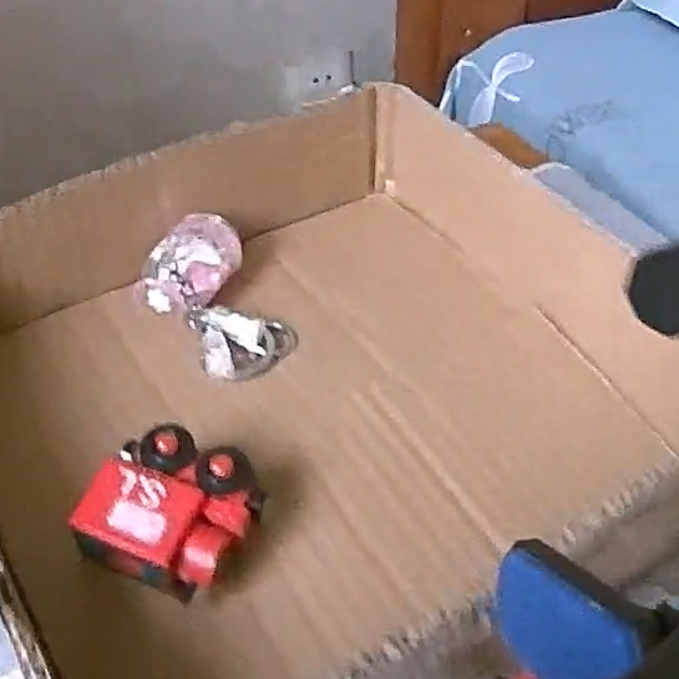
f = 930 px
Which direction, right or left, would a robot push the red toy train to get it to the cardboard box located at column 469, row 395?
right
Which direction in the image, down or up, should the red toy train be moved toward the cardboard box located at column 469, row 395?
up
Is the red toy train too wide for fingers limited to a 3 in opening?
no
